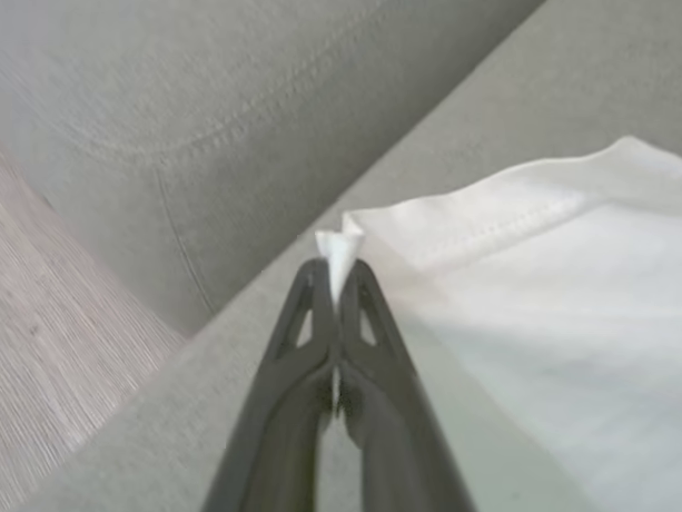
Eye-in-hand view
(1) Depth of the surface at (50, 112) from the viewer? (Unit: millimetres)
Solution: I'd estimate 330 mm.
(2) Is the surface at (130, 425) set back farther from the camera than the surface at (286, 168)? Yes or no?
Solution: no
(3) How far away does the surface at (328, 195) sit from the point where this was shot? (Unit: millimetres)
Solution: Estimated at 337 mm.
